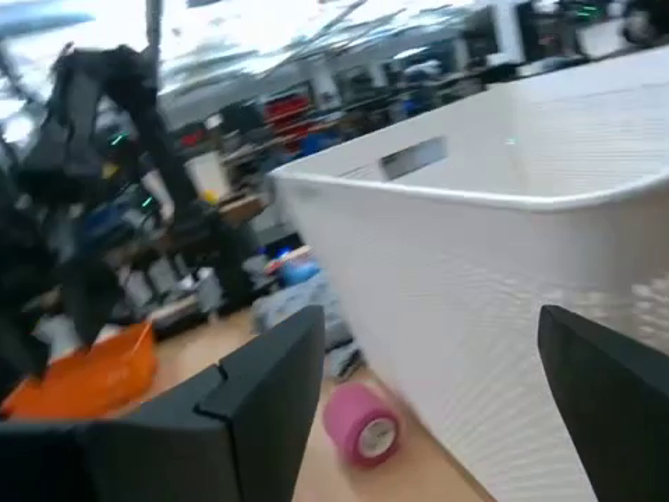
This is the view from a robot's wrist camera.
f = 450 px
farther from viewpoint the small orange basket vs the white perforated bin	small orange basket
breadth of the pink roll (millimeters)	64
